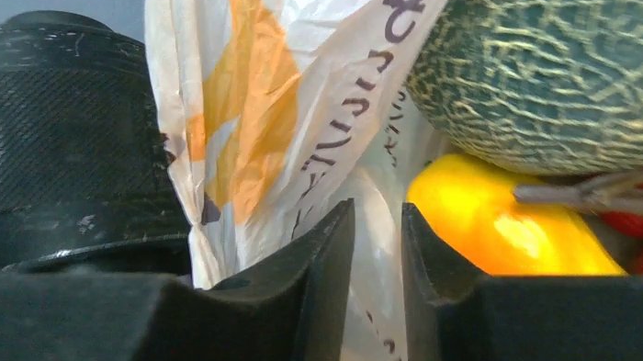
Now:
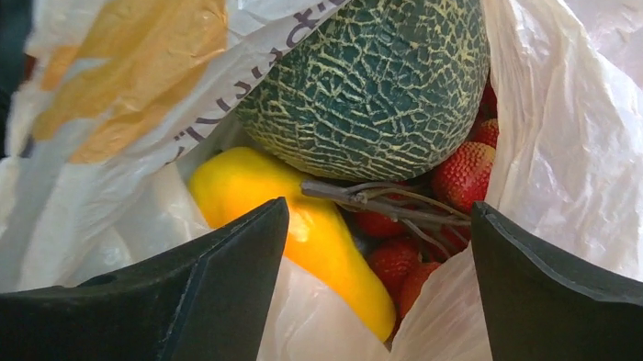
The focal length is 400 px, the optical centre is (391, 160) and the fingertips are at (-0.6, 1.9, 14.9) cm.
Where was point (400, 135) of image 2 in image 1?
[640, 106]
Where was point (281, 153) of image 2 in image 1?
[486, 158]
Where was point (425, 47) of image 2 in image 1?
out of view
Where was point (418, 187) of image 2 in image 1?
out of view
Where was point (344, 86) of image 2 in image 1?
[538, 61]
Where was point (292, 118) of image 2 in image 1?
[482, 116]
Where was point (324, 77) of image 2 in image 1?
[508, 57]
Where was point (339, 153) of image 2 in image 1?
[553, 147]
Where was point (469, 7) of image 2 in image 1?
out of view
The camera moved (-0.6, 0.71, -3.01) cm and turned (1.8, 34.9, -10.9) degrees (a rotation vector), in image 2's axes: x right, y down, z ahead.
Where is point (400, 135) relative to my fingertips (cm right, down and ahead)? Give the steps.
Match in image 1: (640, 106)
Lens distortion: too large to triangulate
Depth by eye ≈ 14.2 cm
Right of the camera = (x - centre x) * depth / focal length = (400 - 391) * 14.2 / 400 = 0.3 cm
Down from the camera = (y - centre y) * depth / focal length = (135 - 160) * 14.2 / 400 = -0.9 cm
Offset = (right, down, depth) - fingertips = (0.3, -0.9, 14.2) - (-0.6, 1.9, 14.9) = (0.9, -2.8, -0.7) cm
Would closing now pinch that exact spot? no
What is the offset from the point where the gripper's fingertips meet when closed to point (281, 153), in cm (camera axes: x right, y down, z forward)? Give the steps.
Match in image 1: (486, 158)
Lens distortion: small
With the camera's turn undone = (486, 158) rotated by (-1.8, -34.9, 10.9) degrees = (232, 165)
Shift in x = 232 - 281 = -49 px
Pixels from centre = 232 - 391 = -159 px
Depth = (focal length * move right - pixels from centre * move ahead) / shift = (400 * (-0.6) - (-159) * (-3.01)) / (-49) = (-240 - 478.59) / (-49) = -718.59 / (-49) = 14.7 cm
Right of the camera = (x - centre x) * depth / focal length = (281 - 391) * 14.7 / 400 = -4.0 cm
Down from the camera = (y - centre y) * depth / focal length = (153 - 160) * 14.7 / 400 = -0.3 cm
Offset = (right, down, depth) - fingertips = (-4.0, -0.3, 14.7) - (-0.6, 1.9, 14.9) = (-3.4, -2.2, -0.2) cm
Would closing now pinch that exact spot? maybe
